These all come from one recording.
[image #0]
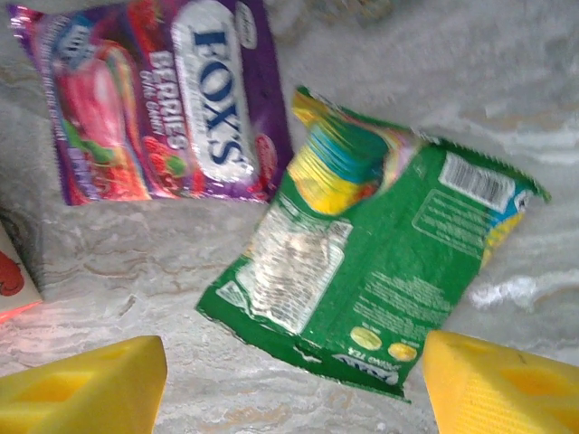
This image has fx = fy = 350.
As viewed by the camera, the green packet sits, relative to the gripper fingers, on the right.
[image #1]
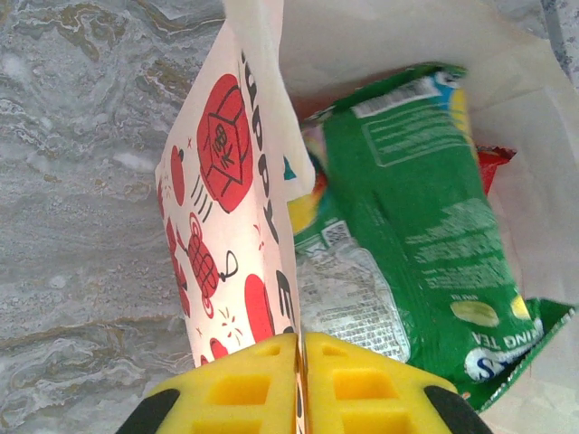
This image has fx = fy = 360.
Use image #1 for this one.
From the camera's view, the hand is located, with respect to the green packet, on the left.
